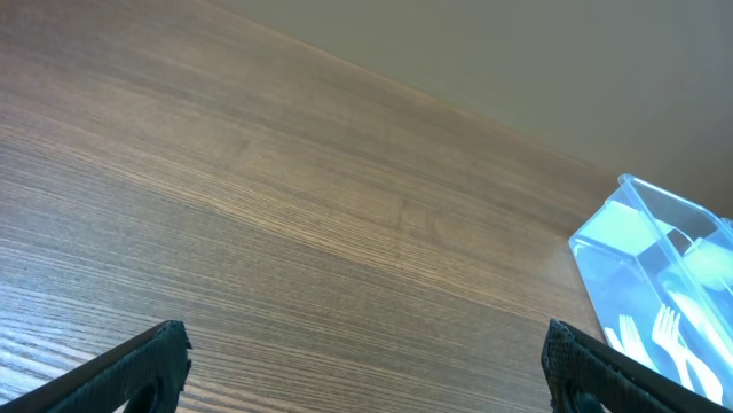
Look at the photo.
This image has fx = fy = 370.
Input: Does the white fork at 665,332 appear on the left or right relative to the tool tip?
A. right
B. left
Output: A
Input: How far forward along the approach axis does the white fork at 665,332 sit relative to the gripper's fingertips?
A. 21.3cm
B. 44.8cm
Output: A
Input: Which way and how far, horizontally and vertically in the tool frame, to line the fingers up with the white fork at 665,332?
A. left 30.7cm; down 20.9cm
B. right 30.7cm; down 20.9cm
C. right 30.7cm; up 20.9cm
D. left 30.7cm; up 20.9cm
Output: B
